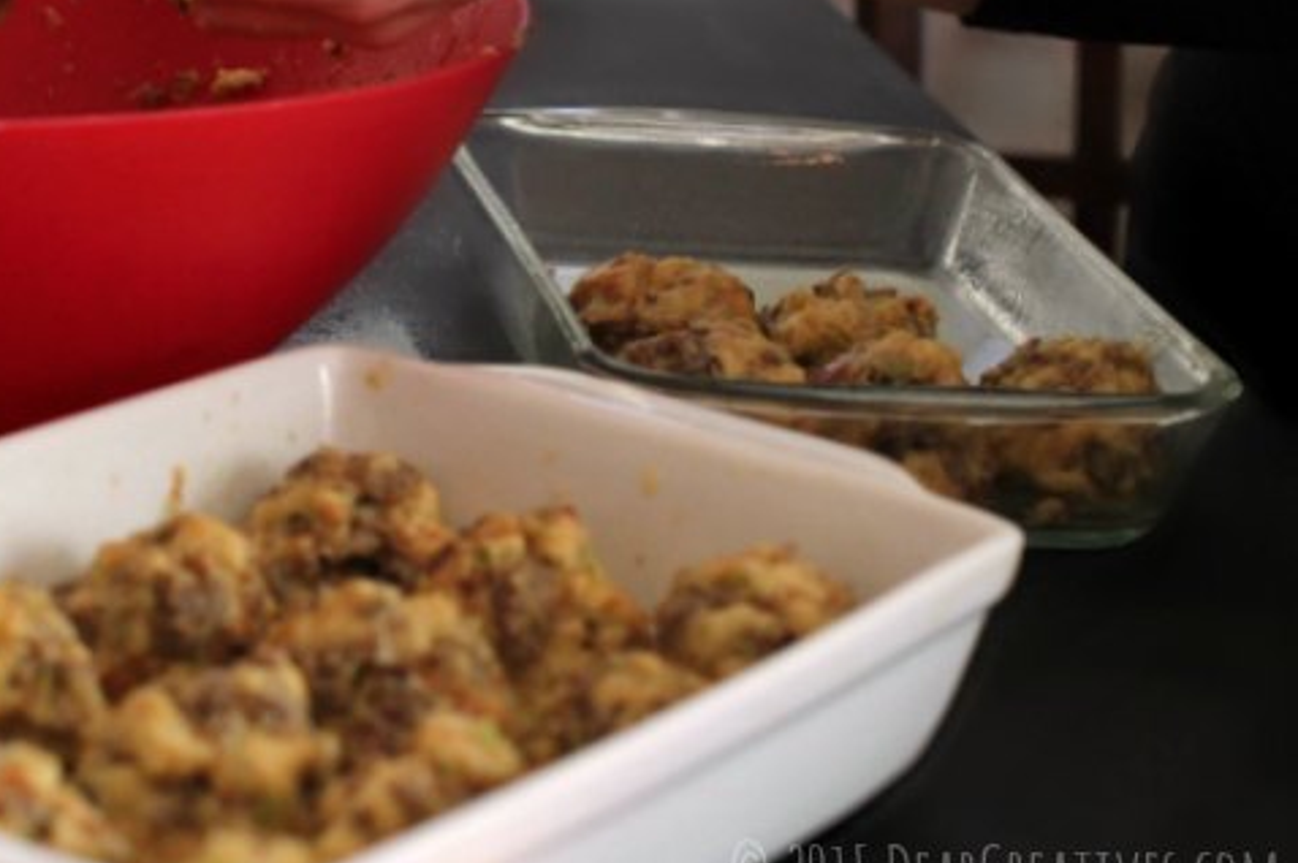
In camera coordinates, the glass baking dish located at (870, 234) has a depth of 1.2 m.
